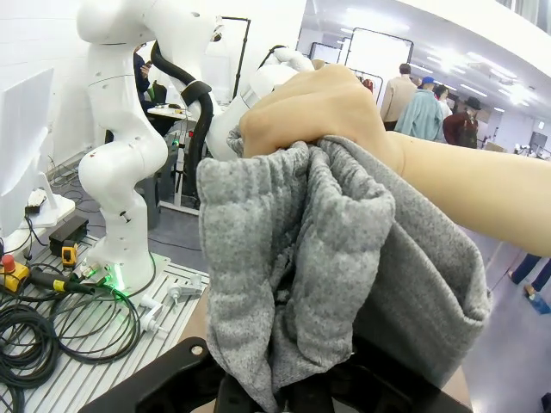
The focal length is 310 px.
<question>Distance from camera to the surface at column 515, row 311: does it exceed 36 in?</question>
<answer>Yes.</answer>
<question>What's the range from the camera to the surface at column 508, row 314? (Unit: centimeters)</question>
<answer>~204.8 cm.</answer>
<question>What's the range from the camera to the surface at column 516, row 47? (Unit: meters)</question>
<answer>~2.539 m.</answer>
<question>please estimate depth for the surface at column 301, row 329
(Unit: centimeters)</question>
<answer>~7.5 cm.</answer>
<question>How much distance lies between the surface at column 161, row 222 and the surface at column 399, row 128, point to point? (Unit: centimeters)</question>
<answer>~287.7 cm.</answer>
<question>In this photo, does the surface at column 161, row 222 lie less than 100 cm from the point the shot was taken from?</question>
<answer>No.</answer>
